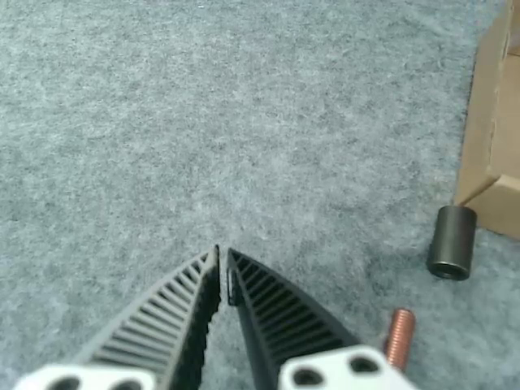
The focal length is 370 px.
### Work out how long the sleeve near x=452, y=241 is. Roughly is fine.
4 centimetres

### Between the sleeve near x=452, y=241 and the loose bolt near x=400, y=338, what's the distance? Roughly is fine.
5 centimetres

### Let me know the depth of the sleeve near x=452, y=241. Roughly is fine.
18 centimetres

